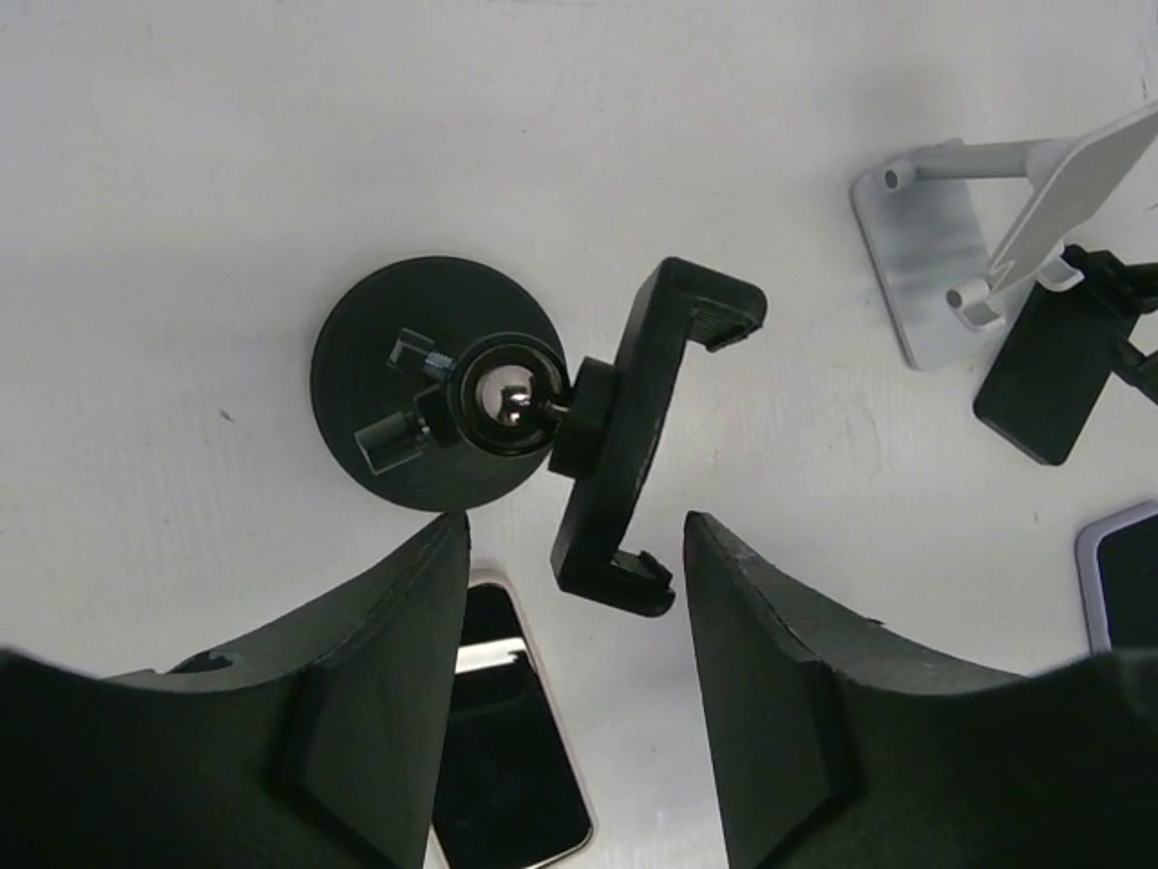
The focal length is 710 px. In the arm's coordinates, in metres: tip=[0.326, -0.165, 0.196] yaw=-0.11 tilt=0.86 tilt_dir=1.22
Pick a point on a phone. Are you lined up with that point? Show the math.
Phone: at (1119, 544)
Spot straight below the gripper: (575, 527)
Offset right in the image ≈ 0.385 m
Offset up in the image ≈ -0.057 m
Image right, in the arm's axes = (cos(yaw), sin(yaw)) = (cos(-0.11), sin(-0.11)) = (0.994, -0.110)
Image up, in the arm's axes = (-sin(yaw), cos(yaw)) = (0.110, 0.994)
Move = offset right × image right + offset up × image up = 0.385 × (0.994, -0.110) + (-0.057) × (0.110, 0.994) = (0.376, -0.099) m
Target = tip + move = (0.326, -0.165) + (0.376, -0.099) = (0.702, -0.264) m
Distance to move = √(0.376² + (-0.099)²) = 0.389 m
Lined up (within 0.02 m)? 0.389 ≥ 0.02, so no
